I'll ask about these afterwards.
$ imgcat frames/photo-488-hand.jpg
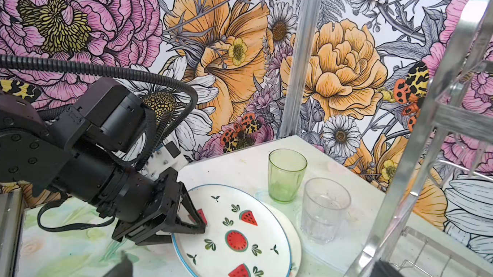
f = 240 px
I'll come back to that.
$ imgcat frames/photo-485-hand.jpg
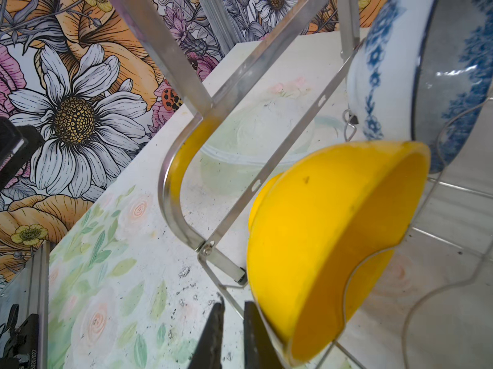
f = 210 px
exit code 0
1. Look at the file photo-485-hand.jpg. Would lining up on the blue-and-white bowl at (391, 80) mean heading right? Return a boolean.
True
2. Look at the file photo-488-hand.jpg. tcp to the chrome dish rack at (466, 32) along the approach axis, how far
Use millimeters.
Estimated 116 mm.
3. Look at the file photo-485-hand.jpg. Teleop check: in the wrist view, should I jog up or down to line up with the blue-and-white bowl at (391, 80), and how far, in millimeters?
A correction of 89 mm up.
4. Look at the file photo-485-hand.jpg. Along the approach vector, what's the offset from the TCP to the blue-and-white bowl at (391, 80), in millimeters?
46 mm along the approach axis.
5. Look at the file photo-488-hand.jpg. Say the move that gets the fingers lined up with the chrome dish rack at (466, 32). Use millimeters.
Shift 150 mm to the right and 73 mm up.
